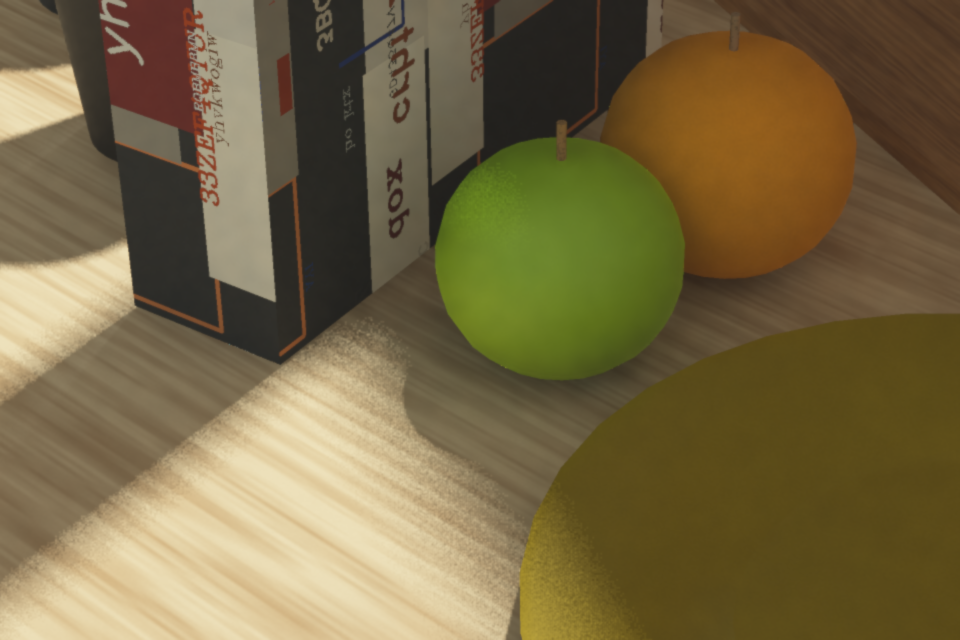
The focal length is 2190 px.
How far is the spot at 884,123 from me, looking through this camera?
65.6cm
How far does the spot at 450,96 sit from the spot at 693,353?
9.8cm
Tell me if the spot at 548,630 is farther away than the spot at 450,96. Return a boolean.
false
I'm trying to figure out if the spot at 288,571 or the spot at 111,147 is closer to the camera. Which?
the spot at 288,571
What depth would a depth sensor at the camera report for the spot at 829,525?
50.8cm
